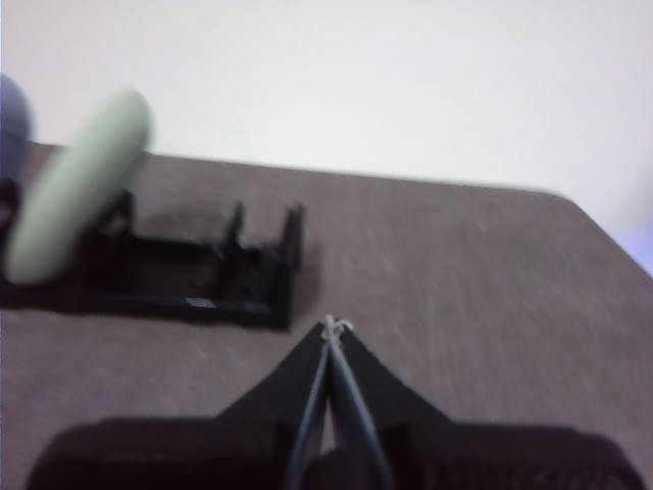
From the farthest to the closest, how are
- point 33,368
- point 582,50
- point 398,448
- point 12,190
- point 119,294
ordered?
point 582,50, point 12,190, point 119,294, point 33,368, point 398,448

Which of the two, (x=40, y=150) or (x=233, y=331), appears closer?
(x=233, y=331)

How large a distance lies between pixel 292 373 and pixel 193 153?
722mm

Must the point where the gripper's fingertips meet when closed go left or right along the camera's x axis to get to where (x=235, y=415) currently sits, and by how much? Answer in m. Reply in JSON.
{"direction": "left", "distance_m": 0.017}

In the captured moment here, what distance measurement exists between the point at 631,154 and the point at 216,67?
2.194 feet

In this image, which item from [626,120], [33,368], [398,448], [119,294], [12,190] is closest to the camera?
[398,448]

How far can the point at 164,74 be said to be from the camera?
2.291 ft

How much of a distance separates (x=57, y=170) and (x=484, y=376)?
0.373 metres

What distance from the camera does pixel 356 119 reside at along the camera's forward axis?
73.0 cm

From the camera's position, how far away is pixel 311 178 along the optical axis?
2.475ft

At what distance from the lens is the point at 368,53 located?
681 mm

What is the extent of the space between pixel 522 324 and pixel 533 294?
6.2 centimetres

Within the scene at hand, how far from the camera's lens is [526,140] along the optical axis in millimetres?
740

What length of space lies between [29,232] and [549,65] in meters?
0.692

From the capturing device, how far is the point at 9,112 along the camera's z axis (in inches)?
16.06

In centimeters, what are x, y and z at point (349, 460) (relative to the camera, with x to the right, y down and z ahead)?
(0.3, 4.5, 9.5)

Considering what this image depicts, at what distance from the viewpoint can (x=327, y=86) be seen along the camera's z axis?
704 millimetres

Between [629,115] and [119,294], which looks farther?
[629,115]

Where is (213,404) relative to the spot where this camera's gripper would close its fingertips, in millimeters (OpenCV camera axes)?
(-90, 94, 209)

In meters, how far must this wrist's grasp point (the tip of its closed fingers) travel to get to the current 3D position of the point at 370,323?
0.315

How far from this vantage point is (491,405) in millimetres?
368

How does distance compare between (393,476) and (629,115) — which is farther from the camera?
(629,115)

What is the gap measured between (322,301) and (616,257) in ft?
1.341

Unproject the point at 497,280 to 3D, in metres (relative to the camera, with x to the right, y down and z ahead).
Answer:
(0.187, 0.042, 0.531)

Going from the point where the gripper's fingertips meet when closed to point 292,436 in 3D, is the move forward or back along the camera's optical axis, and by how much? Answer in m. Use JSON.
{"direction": "back", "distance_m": 0.060}

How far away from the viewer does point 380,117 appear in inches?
28.63

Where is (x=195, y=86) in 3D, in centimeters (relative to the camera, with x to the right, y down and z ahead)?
(-21.3, -24.1, 70.7)
